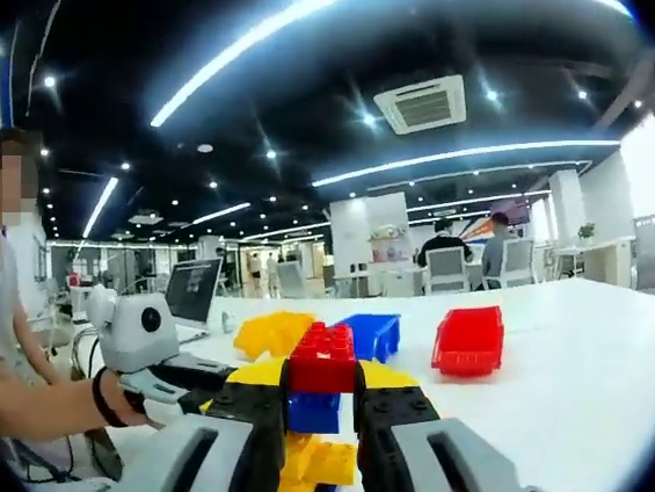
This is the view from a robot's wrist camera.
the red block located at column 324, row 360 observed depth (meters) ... 0.112
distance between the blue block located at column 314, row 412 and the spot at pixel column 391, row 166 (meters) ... 4.309
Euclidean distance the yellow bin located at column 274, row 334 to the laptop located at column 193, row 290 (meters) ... 0.439
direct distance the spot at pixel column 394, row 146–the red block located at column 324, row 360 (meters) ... 3.905
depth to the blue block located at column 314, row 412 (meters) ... 0.105
